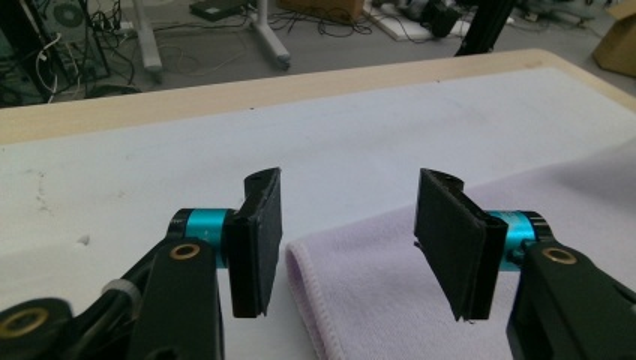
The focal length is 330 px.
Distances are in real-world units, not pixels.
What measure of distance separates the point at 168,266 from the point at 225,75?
1559 mm

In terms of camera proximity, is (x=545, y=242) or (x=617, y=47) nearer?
(x=545, y=242)

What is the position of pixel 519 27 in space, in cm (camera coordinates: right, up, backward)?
(152.2, 115.2, -243.9)

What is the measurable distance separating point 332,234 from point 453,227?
0.12 meters

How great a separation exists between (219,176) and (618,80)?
2712 millimetres

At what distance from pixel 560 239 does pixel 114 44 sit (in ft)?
6.16

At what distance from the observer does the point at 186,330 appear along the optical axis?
50 millimetres

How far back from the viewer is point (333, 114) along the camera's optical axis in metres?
0.28

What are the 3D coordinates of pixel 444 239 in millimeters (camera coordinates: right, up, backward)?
(34, -16, -87)

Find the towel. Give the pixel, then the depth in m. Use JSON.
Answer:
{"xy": [375, 293], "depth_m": 0.172}

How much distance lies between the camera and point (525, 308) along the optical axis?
0.07 m

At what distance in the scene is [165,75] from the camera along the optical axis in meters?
1.42

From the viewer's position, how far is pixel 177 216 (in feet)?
0.26

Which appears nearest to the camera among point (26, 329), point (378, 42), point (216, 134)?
point (26, 329)

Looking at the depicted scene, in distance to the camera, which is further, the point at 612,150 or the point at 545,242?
the point at 612,150

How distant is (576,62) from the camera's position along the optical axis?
2.11m

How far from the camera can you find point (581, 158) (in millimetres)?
283

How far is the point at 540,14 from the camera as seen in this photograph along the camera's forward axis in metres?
2.76
